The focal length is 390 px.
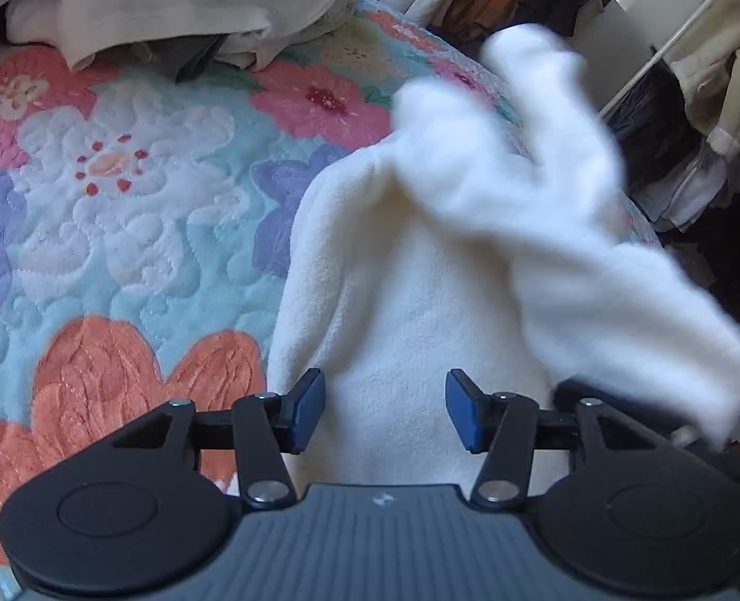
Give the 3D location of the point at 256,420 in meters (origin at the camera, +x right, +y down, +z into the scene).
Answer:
(-0.027, 0.029, 0.089)

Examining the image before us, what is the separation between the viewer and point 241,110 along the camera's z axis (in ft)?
0.887

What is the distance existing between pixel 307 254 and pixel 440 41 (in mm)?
825

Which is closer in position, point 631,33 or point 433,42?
point 433,42

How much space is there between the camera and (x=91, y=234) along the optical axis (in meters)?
0.168

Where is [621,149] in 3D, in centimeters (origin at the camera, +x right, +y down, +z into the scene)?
(81.9, -48.6, 102.3)

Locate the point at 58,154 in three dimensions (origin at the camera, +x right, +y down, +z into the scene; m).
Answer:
(-0.193, -0.087, 0.173)

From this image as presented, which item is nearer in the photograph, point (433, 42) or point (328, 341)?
point (328, 341)

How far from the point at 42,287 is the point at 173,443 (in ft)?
0.459

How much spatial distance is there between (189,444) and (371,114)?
0.367 metres

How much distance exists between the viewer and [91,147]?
0.188m

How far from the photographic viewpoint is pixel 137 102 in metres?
0.222

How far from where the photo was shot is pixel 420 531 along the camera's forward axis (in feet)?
0.173

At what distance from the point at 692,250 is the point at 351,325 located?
5.923 ft

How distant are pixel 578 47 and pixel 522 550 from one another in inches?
63.36

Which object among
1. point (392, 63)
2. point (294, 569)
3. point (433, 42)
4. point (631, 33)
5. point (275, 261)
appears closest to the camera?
point (294, 569)

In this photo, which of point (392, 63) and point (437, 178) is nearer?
point (437, 178)

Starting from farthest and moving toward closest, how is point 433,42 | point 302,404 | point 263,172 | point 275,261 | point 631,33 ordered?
point 631,33
point 433,42
point 263,172
point 275,261
point 302,404

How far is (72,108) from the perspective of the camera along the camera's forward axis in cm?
19.0

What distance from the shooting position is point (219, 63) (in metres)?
0.293

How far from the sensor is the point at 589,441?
7.3 cm

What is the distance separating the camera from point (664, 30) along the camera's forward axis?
34.31 inches

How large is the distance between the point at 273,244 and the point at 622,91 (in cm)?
134.4
